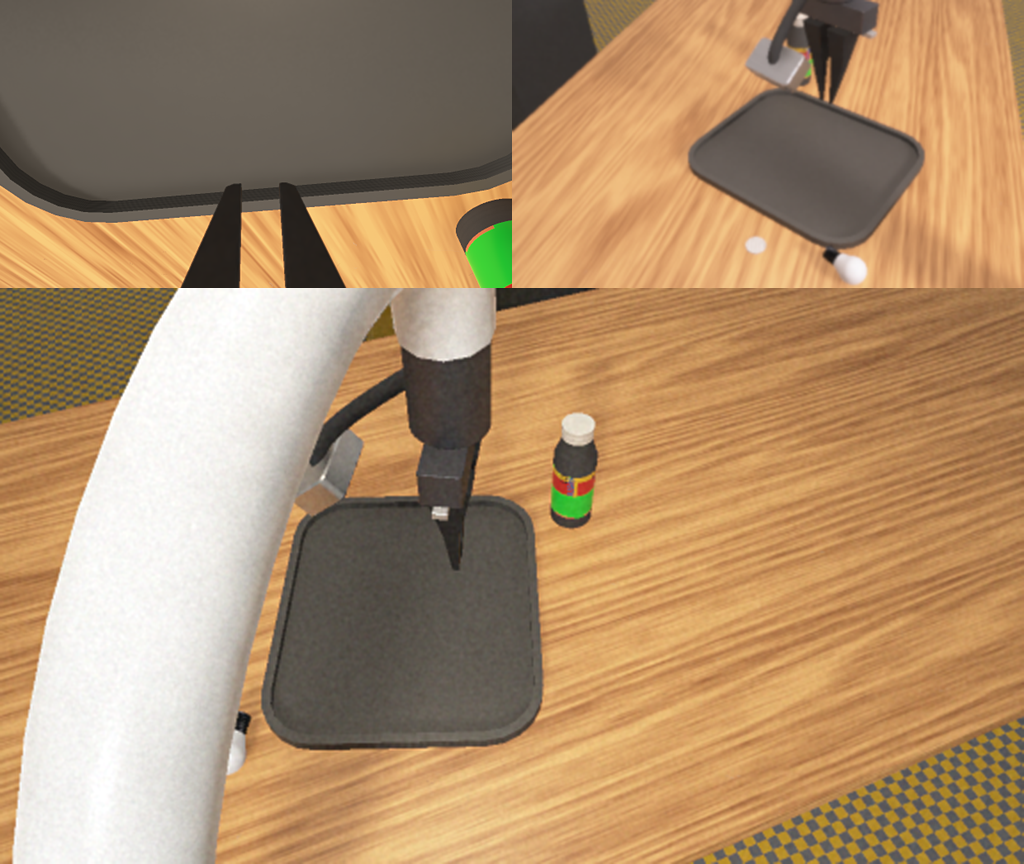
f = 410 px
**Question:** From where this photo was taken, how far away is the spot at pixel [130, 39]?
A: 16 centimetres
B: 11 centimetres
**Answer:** A

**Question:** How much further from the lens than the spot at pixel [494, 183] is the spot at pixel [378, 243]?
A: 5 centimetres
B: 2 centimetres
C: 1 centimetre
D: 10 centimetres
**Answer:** A

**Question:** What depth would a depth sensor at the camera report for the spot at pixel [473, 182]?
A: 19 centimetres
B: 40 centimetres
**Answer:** A

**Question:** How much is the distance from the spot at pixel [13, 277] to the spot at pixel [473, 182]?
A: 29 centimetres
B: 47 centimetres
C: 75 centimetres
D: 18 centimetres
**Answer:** A

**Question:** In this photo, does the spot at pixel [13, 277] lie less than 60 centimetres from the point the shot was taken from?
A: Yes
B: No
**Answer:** A

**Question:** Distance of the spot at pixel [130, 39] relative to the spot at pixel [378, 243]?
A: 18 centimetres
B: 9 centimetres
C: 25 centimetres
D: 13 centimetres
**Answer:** A

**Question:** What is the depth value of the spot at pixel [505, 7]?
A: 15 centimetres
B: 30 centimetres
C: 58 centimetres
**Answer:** A

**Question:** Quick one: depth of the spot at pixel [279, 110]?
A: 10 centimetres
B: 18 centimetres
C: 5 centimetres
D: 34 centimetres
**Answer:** B

